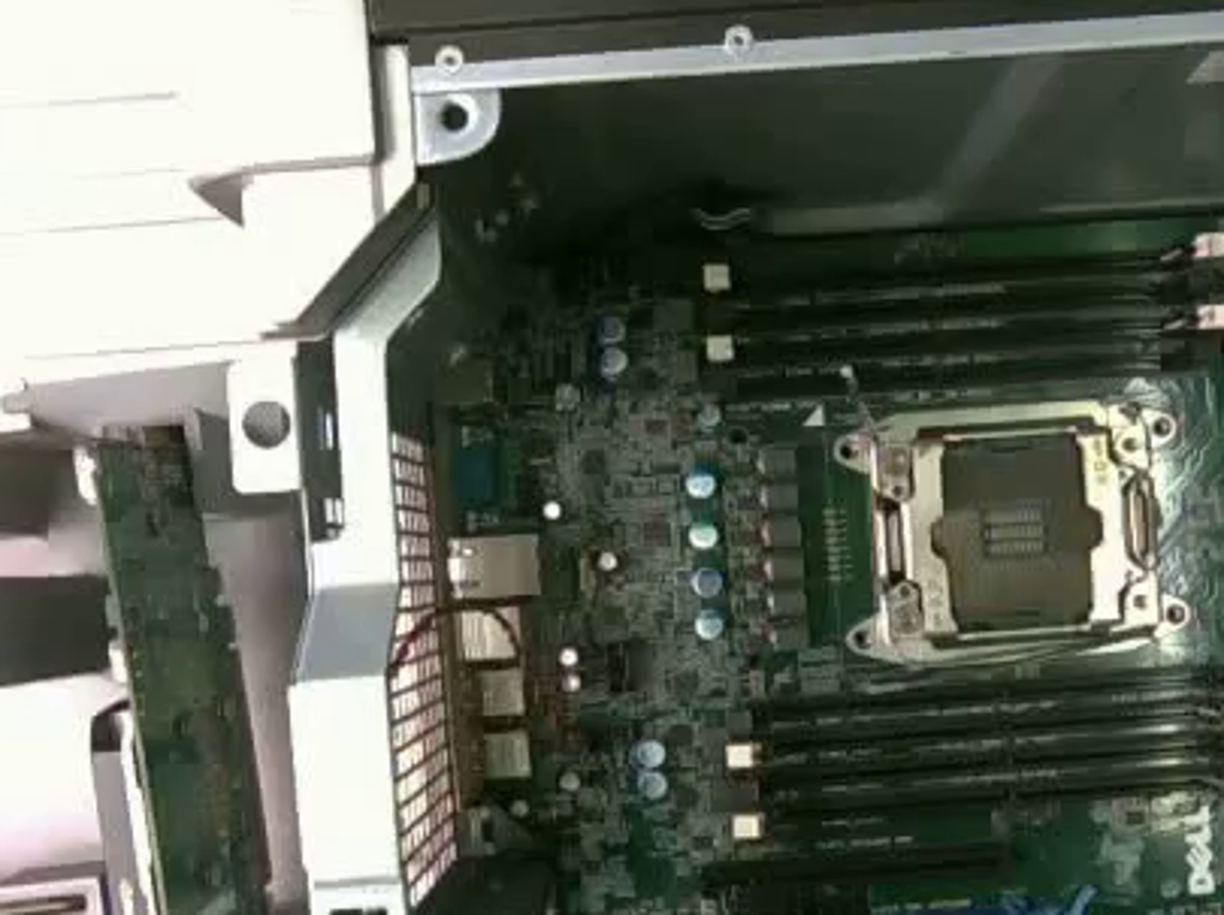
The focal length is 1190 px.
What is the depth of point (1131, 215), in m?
0.353
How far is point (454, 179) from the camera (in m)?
0.230
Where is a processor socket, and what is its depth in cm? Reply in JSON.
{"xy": [1010, 508], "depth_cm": 35.3}
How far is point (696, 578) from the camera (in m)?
0.348
